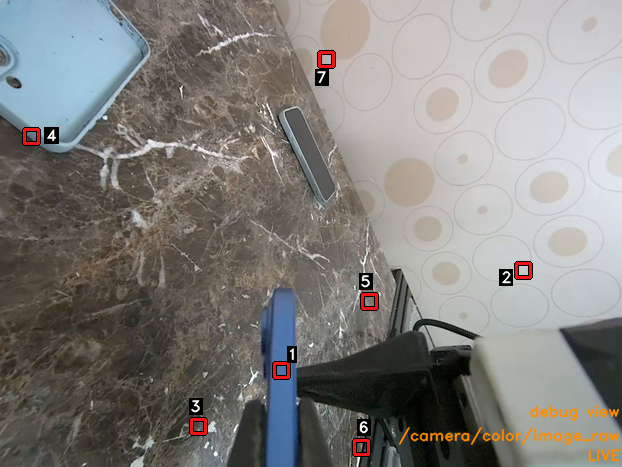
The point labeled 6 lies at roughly 38 centimeters from the camera.
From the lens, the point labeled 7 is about 69 centimeters away.
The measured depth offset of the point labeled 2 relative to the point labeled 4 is 55 centimeters.
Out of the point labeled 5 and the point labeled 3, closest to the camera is the point labeled 3.
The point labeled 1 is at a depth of 8 centimeters.
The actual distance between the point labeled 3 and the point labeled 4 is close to 21 centimeters.
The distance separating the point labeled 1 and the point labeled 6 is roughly 38 centimeters.
